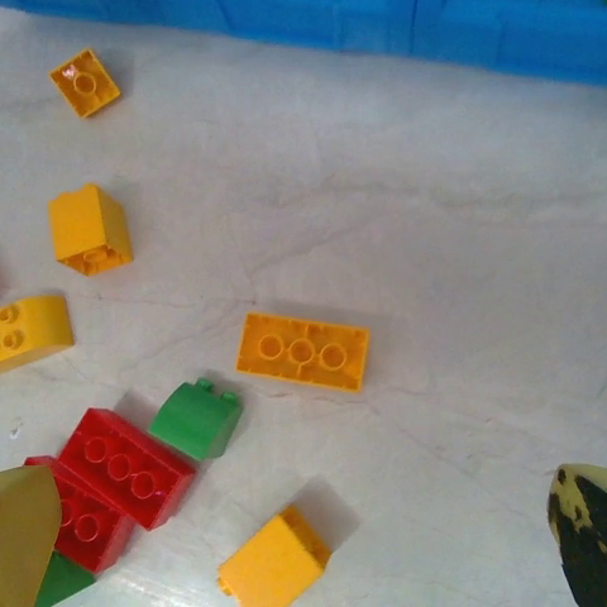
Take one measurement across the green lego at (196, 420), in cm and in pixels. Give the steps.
Real size ≈ 3.2 cm
Edges: (180, 451), (212, 393)
Size in the image = √((212 - 180)² + (451 - 393)²) = 66 px
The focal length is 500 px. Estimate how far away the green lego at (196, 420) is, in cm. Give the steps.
Distance from the camera = focal length · real size / size in the image = 500 · 3.2 / 66 = 24.2 cm
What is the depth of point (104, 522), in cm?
24.6
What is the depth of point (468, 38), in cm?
25.2
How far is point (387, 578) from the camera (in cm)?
23.7
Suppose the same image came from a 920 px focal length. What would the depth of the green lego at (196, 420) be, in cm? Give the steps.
Distance from the camera = focal length · real size / size in the image = 920 · 3.2 / 66 = 44.6 cm
